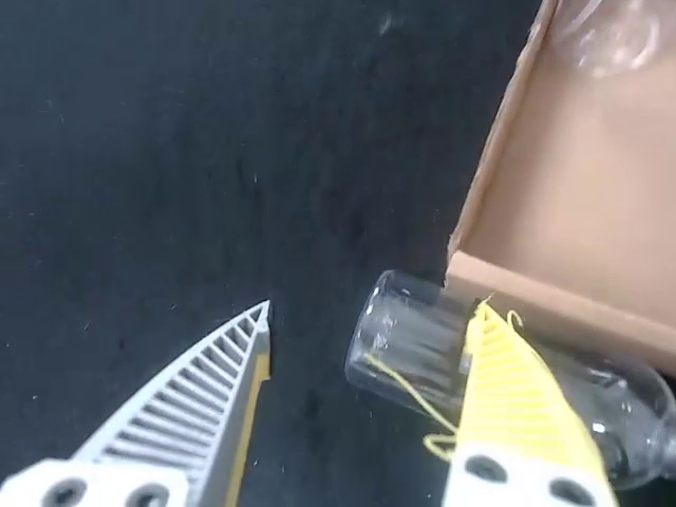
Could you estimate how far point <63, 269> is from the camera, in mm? roughly 236 millimeters
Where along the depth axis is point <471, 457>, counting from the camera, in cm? roughly 7.7 centimeters
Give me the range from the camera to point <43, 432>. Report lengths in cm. roughly 21.8 centimeters
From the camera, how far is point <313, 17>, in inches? roughly 9.3 inches
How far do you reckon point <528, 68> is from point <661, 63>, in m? roughly 0.050 meters
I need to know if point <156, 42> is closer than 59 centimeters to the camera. yes
